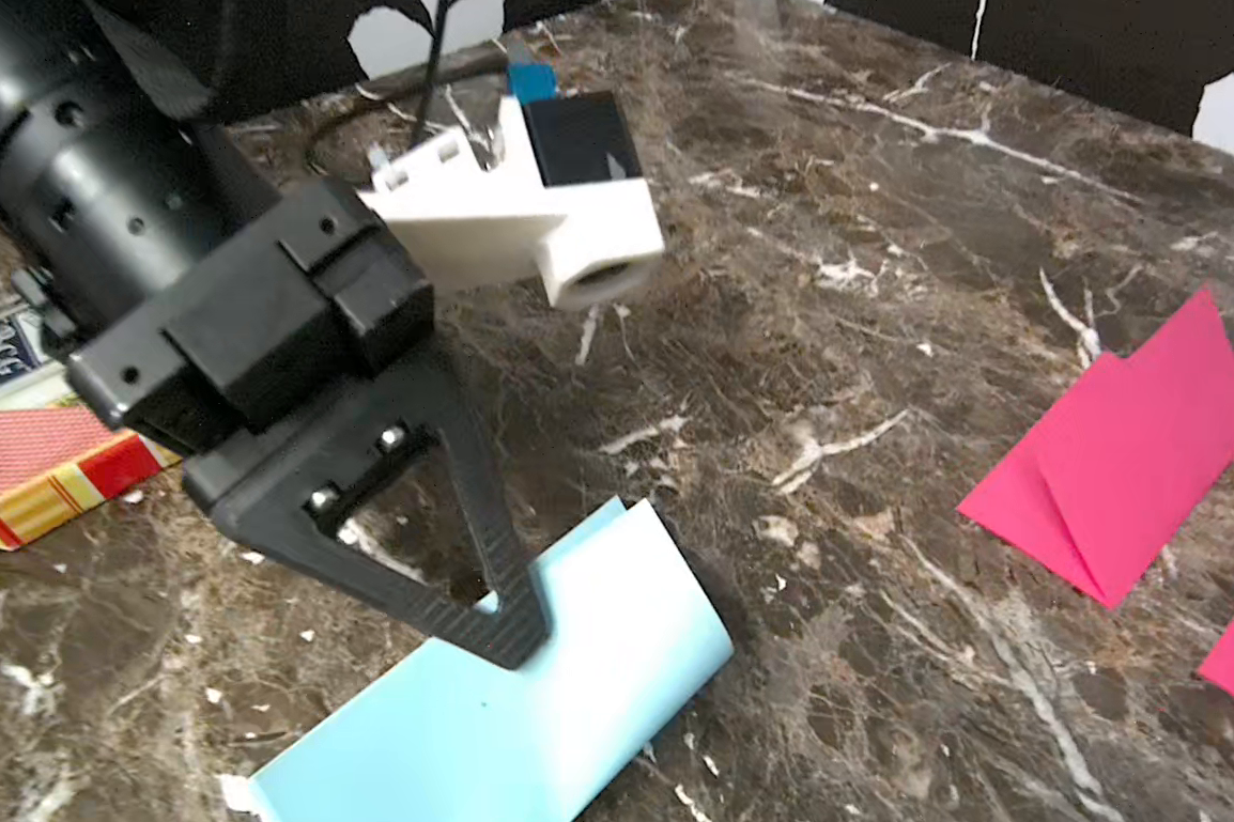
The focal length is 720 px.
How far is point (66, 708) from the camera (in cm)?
24.5
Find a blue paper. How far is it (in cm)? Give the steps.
Location: (466, 757)
Endpoints: (437, 640), (575, 817)
Span in the image = √((575 − 437)² + (817 − 640)²) = 224 px
Actual span ≈ 5.6 cm
Distance from the camera = focal length × actual span ÷ span in the image = 720 × 5.6 ÷ 224 = 18.0 cm
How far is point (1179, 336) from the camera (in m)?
0.27
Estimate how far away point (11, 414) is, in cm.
30.9
